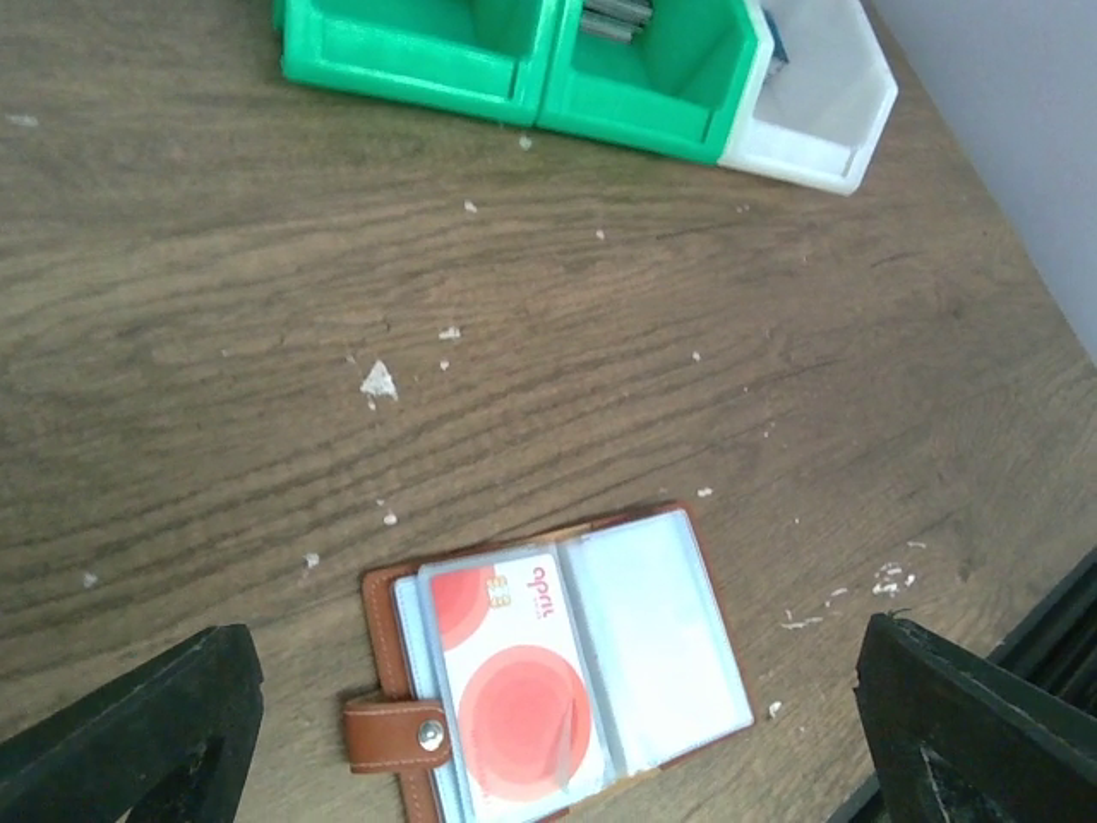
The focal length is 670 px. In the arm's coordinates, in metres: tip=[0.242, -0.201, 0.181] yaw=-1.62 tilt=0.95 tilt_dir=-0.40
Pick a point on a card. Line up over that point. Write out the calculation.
Card: pixel (535, 758)
Spot straight below the gripper: (353, 702)
Gap right in the image ≈ 0.067 m
Gap up in the image ≈ -0.019 m
Image right, in the arm's axes = (cos(yaw), sin(yaw)) = (cos(-1.62), sin(-1.62)) = (-0.049, -0.999)
Image up, in the arm's axes = (-sin(yaw), cos(yaw)) = (0.999, -0.049)
Move = gap right · image right + gap up · image up = 0.067 · (-0.049, -0.999) + (-0.019) · (0.999, -0.049) = (-0.022, -0.066) m
Goal = tip + move = (0.242, -0.201) + (-0.022, -0.066) = (0.220, -0.267) m
Length of the move = √((-0.022)² + (-0.066)²) = 0.070 m
Lined up already (within 0.02 m)? 0.070 ≥ 0.02, so no
